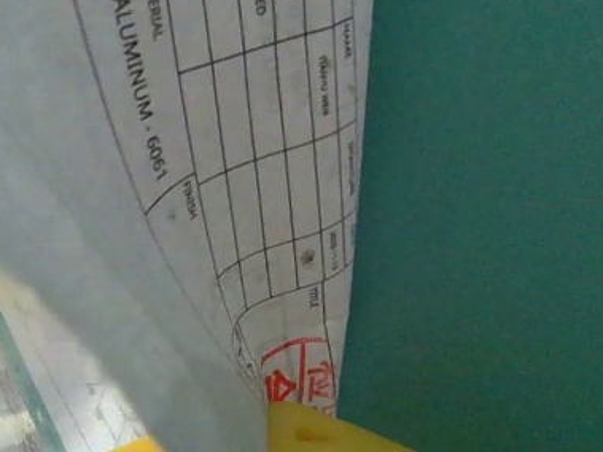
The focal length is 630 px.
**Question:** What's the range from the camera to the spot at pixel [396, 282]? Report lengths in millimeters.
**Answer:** 97 millimeters

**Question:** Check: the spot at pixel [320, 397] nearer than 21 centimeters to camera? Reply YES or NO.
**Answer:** YES

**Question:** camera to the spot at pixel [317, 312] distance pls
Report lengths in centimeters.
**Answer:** 10.2 centimeters

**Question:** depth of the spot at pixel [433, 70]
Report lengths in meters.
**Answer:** 0.089 meters

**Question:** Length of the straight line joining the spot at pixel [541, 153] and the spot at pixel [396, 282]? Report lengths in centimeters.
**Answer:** 2.9 centimeters

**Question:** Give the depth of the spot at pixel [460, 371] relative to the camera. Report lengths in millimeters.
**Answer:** 91 millimeters

